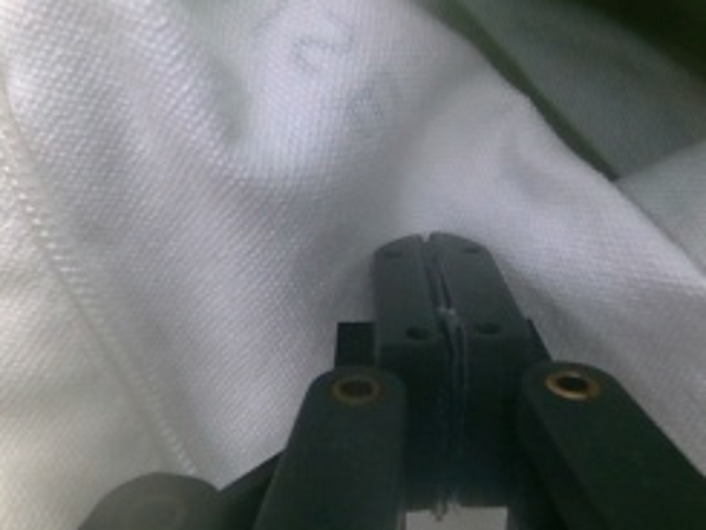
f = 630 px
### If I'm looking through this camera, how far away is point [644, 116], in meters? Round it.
0.13m

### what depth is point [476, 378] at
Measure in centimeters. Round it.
8cm

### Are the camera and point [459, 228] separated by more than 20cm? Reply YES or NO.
NO

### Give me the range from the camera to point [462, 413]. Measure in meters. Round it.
0.08m

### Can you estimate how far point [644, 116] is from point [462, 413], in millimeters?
90mm

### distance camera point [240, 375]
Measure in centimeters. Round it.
9cm

